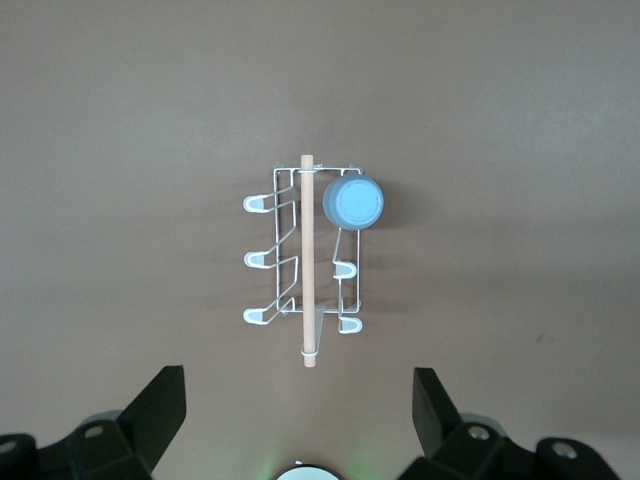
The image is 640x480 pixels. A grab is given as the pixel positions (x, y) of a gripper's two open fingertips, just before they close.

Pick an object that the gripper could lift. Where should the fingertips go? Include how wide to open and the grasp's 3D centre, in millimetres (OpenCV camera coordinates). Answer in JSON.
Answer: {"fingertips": [[261, 184], [261, 218]], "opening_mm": 42, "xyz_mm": [-76, -53, 481]}

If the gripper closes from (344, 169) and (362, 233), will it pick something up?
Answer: Yes

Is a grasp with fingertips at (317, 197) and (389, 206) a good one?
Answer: No

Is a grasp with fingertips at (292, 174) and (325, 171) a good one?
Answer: No

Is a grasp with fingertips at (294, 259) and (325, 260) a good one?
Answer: Yes

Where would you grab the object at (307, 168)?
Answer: [[296, 260], [323, 261]]

